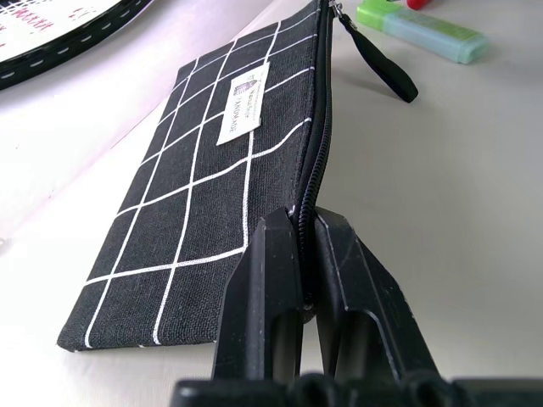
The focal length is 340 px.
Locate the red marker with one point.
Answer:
(418, 4)

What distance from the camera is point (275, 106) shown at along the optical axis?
0.158m

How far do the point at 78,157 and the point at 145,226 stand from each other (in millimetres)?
101

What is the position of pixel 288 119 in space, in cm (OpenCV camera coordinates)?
(0.7, -3.6, 14.3)

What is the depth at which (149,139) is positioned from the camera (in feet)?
0.748

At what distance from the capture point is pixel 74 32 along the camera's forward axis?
1.013 ft

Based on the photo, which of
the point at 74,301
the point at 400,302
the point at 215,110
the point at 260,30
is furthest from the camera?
the point at 260,30

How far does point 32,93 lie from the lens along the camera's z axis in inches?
11.26

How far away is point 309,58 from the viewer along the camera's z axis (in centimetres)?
16.5

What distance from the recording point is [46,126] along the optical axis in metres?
0.253

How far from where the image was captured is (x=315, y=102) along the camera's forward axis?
13.4 cm

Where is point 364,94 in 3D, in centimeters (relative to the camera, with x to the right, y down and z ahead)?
(6.2, -7.3, 22.1)

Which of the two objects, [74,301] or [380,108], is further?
[380,108]

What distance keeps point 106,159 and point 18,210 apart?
6.0 cm

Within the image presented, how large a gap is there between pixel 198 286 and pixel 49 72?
0.293 m

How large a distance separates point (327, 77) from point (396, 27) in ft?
0.521

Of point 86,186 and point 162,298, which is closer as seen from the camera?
point 162,298

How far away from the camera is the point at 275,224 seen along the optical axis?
8.0 cm
